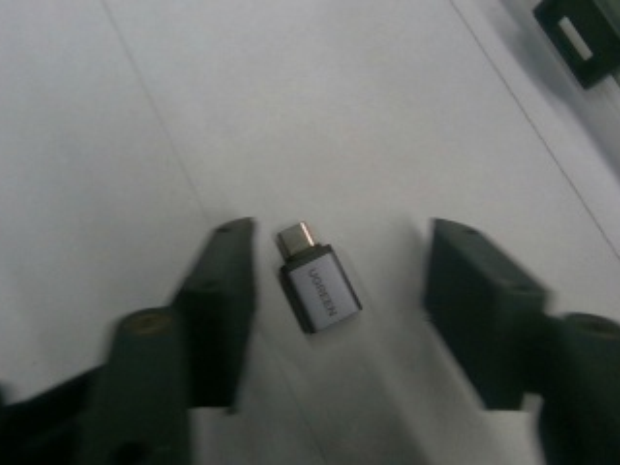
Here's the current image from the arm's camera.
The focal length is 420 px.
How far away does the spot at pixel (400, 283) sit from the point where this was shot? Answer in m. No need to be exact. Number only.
0.11

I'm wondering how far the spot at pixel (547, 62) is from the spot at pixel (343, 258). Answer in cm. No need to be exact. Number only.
8

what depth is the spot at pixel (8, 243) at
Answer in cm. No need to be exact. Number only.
11

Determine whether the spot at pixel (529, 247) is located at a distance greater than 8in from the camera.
nope

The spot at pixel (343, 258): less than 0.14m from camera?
yep

